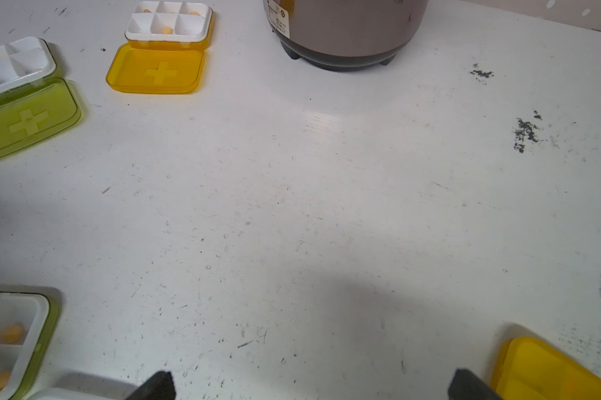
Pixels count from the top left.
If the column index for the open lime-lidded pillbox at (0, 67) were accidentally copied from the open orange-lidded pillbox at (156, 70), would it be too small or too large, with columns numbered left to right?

Too large

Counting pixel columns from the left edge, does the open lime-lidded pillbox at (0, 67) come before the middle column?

Yes

